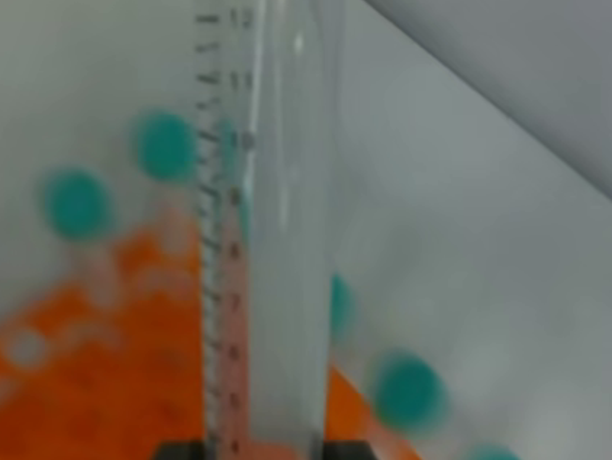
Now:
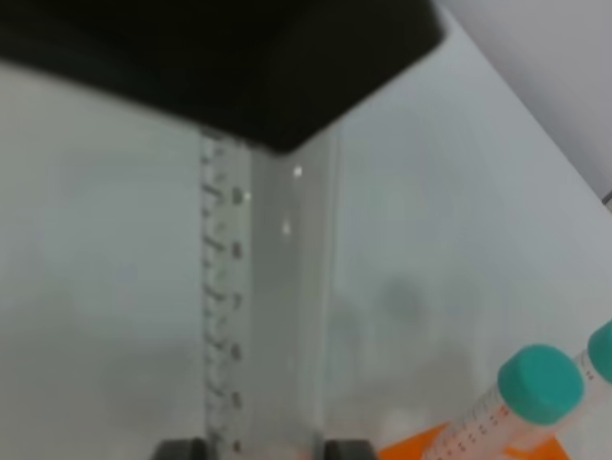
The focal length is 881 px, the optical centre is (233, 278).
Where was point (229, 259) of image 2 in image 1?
moved
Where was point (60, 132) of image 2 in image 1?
out of view
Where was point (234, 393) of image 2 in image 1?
moved
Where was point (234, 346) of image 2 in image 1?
moved
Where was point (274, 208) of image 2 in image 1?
moved
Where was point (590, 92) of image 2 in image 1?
out of view
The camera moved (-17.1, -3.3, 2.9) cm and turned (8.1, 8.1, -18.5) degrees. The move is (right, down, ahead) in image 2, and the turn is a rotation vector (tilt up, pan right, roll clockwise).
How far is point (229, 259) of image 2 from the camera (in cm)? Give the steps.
Same point in image 1: it moved, so can't triangulate
Estimated depth ≈ 11.2 cm
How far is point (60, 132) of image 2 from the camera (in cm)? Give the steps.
Same point in image 1: out of view, so can't triangulate
Estimated depth ≈ 37.9 cm
